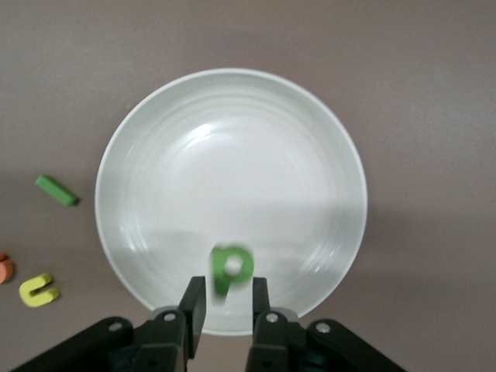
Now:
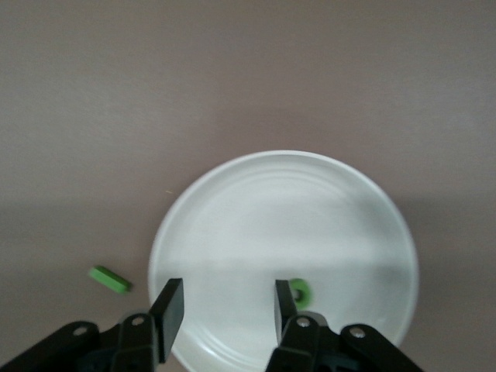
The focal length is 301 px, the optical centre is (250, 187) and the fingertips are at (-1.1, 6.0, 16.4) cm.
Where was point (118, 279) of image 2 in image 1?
[66, 191]
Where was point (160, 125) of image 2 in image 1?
[124, 31]
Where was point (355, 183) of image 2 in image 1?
[320, 118]
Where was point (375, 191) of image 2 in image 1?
[338, 127]
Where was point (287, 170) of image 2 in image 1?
[253, 96]
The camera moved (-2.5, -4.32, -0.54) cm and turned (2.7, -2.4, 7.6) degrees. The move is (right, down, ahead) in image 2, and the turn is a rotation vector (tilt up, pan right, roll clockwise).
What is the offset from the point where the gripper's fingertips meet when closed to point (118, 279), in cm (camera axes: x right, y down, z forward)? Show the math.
In image 1: (66, 191)
Lens distortion: small
With the camera's turn undone = (66, 191) rotated by (-2.7, 2.4, -7.6) degrees = (85, 228)
Shift in y = 228 − 279 = -51 px
Pixels from centre = 228 − 187 = 41 px
Depth = (focal length × move down − pixels from centre × move ahead) ÷ shift = (301 × (-4.32) − 41 × (-0.54)) ÷ (-51) = (-1300.32 − (-22.14)) ÷ (-51) = -1278.18 ÷ (-51) = 25.1 cm
Right of the camera = (x − centre x) × depth ÷ focal length = (118 − 250) × 25.1 ÷ 301 = -11.0 cm
Down from the camera = (y − centre y) × depth ÷ focal length = (279 − 187) × 25.1 ÷ 301 = 7.7 cm
Offset = (right, down, depth) − fingertips = (-11.0, 7.7, 25.1) − (-1.1, 6.0, 16.4) = (-9.9, 1.7, 8.7) cm
Between the fingers? no
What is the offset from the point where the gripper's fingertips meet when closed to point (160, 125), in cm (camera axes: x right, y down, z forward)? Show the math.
In image 1: (124, 31)
Lens distortion: small
With the camera's turn undone = (124, 31) rotated by (-2.7, 2.4, -7.6) degrees = (123, 67)
Shift in y = 67 − 125 = -58 px
Pixels from centre = 67 − 187 = -120 px
Depth = (focal length × move down − pixels from centre × move ahead) ÷ shift = (301 × (-4.32) − (-120) × (-0.54)) ÷ (-58) = (-1300.32 − 64.8) ÷ (-58) = -1365.12 ÷ (-58) = 23.5 cm
Right of the camera = (x − centre x) × depth ÷ focal length = (160 − 250) × 23.5 ÷ 301 = -7.0 cm
Down from the camera = (y − centre y) × depth ÷ focal length = (125 − 187) × 23.5 ÷ 301 = -4.8 cm
Offset = (right, down, depth) − fingertips = (-7.0, -4.8, 23.5) − (-1.1, 6.0, 16.4) = (-5.9, -10.8, 7.1) cm
Between the fingers? no
